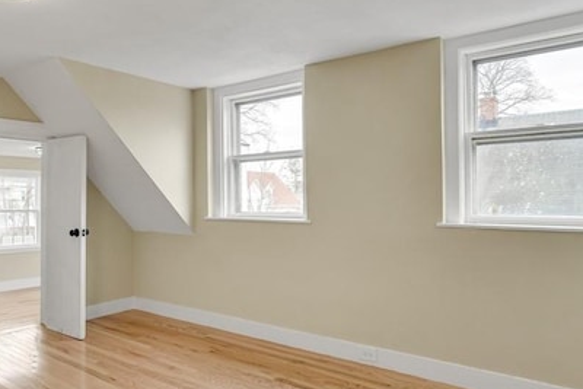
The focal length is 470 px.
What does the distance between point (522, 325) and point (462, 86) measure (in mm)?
1632

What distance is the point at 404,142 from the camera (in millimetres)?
3606

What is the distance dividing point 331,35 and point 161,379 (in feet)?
8.94

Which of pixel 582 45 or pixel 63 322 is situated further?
pixel 63 322

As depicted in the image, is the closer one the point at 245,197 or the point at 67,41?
the point at 67,41

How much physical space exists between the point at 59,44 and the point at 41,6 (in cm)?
70

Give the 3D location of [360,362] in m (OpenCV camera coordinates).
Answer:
(0.51, 1.30, 3.77)

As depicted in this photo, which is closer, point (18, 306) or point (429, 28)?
point (429, 28)

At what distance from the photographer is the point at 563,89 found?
10.5ft

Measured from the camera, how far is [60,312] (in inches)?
170

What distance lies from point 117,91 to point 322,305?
258 centimetres

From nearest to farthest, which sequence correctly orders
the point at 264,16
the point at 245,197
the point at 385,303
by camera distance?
the point at 264,16
the point at 385,303
the point at 245,197

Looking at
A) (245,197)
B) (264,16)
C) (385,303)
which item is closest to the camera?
(264,16)

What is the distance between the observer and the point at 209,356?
3.81m

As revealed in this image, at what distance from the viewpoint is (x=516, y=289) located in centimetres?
323

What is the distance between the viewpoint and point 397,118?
11.9 ft

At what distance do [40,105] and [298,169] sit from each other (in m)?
2.53

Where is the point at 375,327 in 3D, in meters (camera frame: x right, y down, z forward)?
(0.62, 1.02, 3.73)

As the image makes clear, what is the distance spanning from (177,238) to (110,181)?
94 centimetres

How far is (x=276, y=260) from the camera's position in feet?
14.0

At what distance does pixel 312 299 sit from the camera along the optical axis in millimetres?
4049

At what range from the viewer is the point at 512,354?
323 cm

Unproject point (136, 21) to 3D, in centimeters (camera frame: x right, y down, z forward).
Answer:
(-99, -110, 284)
